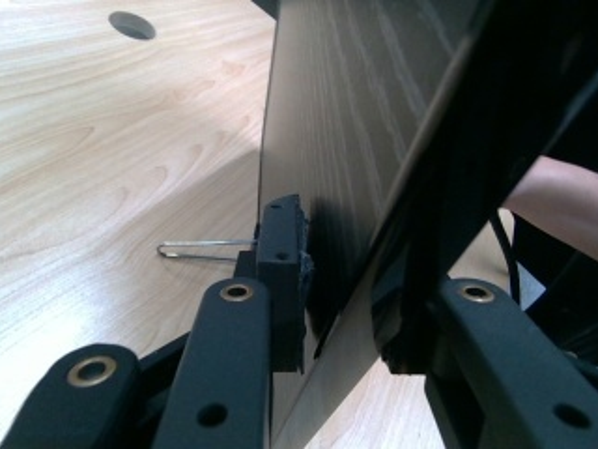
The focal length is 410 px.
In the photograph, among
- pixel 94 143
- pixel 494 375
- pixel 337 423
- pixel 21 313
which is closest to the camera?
pixel 494 375

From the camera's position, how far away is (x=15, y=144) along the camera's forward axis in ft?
0.927

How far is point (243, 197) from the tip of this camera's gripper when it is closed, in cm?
25.6

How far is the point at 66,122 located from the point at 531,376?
0.353 metres

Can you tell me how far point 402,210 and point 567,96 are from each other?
0.024 meters

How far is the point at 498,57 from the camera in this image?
4.4 centimetres

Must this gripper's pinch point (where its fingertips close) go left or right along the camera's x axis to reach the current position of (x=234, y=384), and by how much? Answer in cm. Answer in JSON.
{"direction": "left", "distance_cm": 1.6}

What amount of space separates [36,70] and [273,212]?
334 mm

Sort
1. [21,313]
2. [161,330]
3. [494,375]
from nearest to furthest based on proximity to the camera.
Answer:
[494,375] < [21,313] < [161,330]

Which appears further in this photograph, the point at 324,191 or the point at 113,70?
the point at 113,70

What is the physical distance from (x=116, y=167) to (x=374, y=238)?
0.296 meters

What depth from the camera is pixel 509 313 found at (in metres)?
0.071

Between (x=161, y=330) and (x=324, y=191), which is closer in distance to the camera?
(x=324, y=191)

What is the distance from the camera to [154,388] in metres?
0.067

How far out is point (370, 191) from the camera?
68mm

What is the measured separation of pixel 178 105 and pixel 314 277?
34.0cm

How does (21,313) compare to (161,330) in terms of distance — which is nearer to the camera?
(21,313)

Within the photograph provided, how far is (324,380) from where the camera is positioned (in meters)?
0.096

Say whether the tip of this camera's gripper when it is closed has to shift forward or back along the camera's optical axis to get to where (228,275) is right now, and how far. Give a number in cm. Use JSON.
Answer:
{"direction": "forward", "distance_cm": 19.2}

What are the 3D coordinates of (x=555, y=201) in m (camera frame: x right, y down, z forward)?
(0.236, -0.021, 0.376)

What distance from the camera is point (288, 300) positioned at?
0.283 ft

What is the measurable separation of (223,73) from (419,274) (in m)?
0.446

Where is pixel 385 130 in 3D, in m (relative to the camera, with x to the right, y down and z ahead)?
(0.014, -0.015, 0.064)

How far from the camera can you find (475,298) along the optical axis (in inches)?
2.99

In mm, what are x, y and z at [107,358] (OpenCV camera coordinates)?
(-30, 21, 62)

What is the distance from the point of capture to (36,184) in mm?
273

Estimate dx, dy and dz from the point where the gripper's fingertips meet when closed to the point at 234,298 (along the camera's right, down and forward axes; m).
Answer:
(-0.019, 0.012, -0.035)
